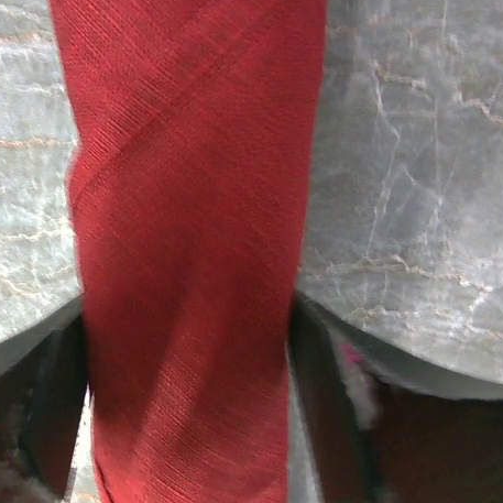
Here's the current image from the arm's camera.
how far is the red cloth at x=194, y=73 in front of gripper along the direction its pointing 1.0 cm
